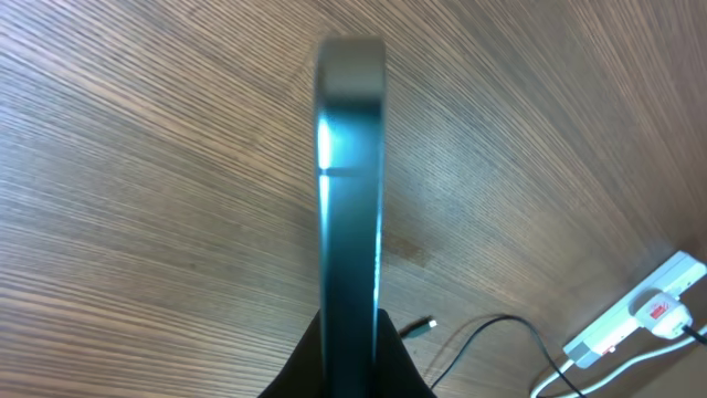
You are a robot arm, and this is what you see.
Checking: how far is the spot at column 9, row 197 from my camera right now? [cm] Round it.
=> Close to 19cm.
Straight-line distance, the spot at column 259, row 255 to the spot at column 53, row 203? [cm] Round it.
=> Roughly 12cm in a straight line.
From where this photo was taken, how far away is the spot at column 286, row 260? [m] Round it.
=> I'd estimate 0.27m.
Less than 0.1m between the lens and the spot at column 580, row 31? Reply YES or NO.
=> NO
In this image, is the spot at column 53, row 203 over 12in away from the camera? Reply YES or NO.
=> NO
